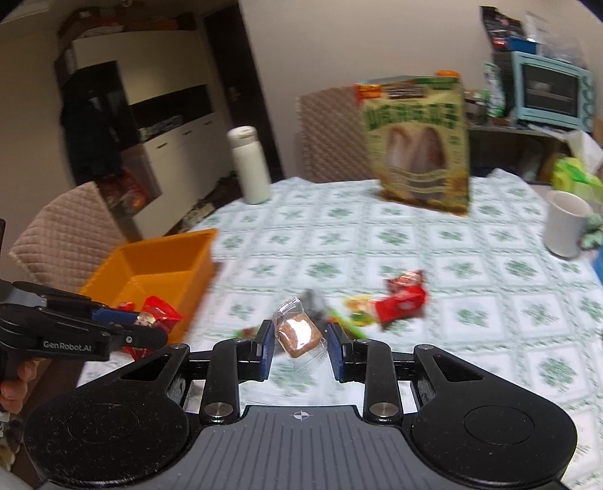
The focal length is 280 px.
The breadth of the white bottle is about 7.2 centimetres.
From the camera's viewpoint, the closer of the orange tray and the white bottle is the orange tray.
